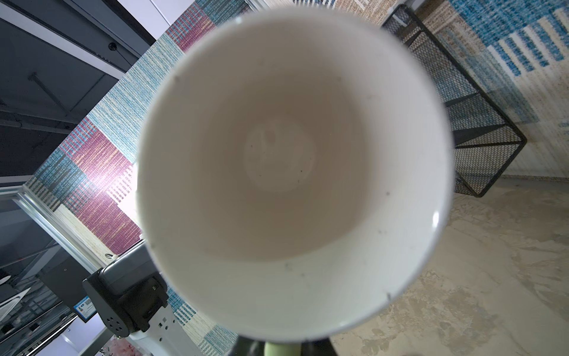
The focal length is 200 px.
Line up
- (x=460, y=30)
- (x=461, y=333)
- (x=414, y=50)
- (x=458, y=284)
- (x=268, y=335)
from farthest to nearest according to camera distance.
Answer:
(x=414, y=50) > (x=458, y=284) > (x=460, y=30) > (x=461, y=333) > (x=268, y=335)

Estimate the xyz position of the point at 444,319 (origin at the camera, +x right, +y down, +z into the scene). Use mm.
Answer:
(264, 217, 320)

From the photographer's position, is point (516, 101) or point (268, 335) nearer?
point (268, 335)

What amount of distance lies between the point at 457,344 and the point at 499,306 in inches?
3.10

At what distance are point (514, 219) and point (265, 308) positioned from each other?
1.641ft

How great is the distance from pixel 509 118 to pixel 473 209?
17.5 cm

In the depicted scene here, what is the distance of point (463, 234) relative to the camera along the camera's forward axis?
39.6 cm

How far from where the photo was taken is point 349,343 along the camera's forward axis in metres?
0.414

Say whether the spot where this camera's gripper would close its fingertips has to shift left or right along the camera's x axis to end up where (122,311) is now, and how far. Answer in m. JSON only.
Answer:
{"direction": "left", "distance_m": 0.263}

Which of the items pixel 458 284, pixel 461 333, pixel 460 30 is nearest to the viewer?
pixel 461 333

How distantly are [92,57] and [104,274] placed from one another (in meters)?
2.169

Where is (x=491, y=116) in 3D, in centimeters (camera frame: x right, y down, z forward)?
(37.8, -9.9, 35.8)

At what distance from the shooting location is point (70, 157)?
27.74 inches

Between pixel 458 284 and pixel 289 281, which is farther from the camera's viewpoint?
pixel 458 284

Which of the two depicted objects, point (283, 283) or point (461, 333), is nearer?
point (283, 283)

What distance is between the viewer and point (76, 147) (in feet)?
2.306

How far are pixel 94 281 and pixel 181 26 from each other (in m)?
0.740

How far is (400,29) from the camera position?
34.9 cm

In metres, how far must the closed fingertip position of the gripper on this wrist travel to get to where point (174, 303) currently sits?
0.883

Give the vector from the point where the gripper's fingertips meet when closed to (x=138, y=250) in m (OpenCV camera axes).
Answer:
(-0.215, 0.056, 0.208)

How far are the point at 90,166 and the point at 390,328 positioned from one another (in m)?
0.992

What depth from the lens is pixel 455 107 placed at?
1.342 ft

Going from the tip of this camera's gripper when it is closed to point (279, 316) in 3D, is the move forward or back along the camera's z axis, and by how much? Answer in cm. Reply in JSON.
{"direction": "back", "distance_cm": 3.2}

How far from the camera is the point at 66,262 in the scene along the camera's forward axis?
76.9 centimetres

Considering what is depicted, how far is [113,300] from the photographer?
329 millimetres

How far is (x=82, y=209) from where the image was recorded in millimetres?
720

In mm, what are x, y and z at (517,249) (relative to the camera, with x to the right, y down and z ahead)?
(374, 109, 315)
